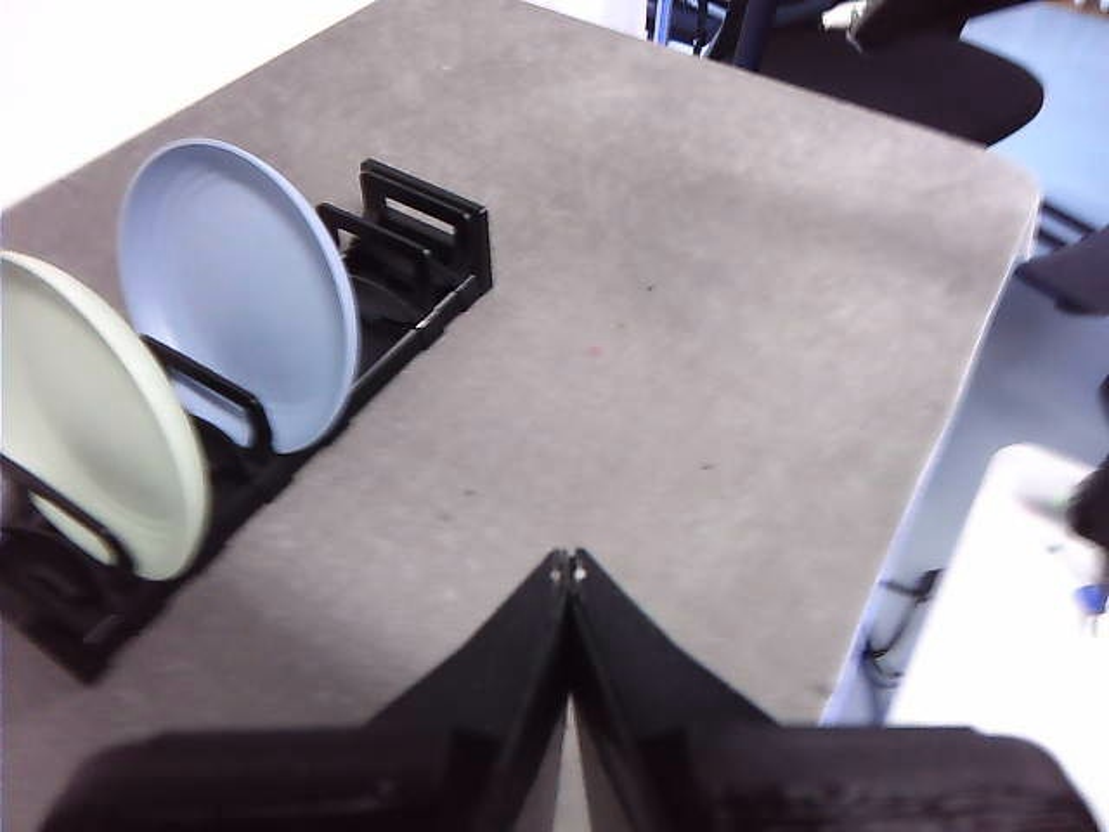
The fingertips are 32.7cm off the tabletop.
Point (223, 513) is 1.8cm above the tabletop.
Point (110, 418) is 9.1cm above the tabletop.
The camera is 44.7cm above the tabletop.
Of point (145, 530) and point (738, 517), point (738, 517) is lower.
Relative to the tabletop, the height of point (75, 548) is 2.1cm.
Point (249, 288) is 9.5cm above the tabletop.
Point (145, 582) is 2.1cm above the tabletop.
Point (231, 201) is 14.3cm above the tabletop.
